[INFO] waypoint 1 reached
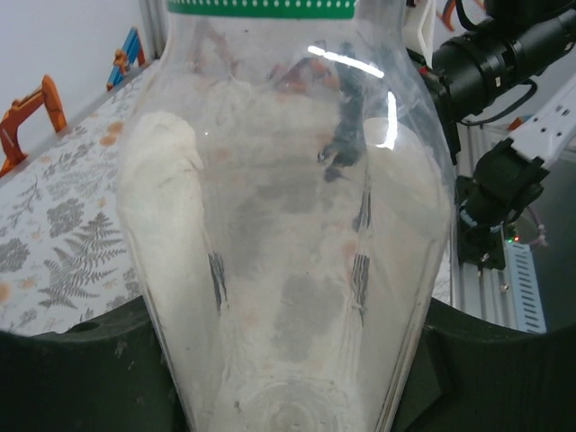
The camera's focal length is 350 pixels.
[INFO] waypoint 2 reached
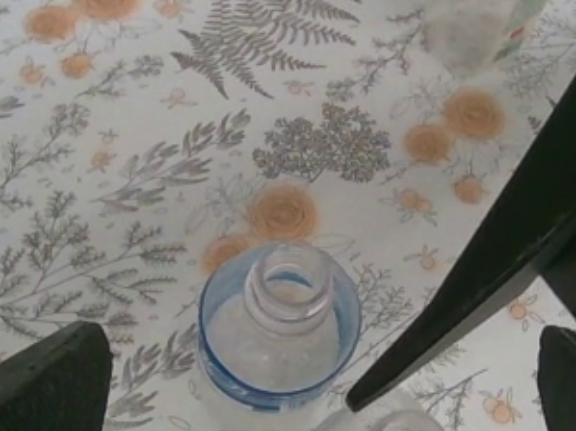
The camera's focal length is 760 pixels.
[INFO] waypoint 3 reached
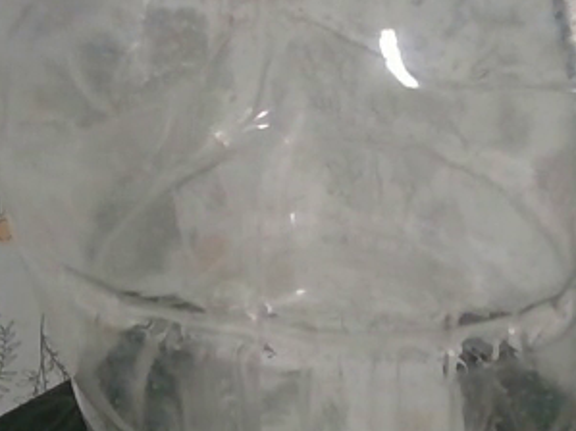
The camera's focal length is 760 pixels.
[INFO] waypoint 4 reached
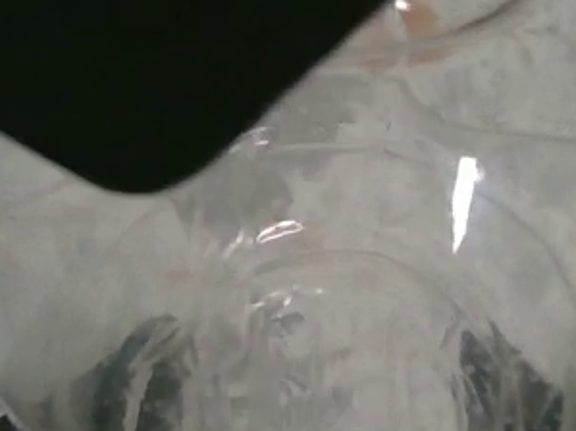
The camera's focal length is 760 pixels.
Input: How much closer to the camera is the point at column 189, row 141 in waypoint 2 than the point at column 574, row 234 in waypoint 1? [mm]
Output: 144 millimeters
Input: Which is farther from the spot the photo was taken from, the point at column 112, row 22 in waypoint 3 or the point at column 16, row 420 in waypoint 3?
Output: the point at column 112, row 22 in waypoint 3
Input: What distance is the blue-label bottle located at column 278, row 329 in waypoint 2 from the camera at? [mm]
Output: 266 millimeters
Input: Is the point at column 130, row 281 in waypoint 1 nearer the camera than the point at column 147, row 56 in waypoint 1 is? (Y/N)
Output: Y
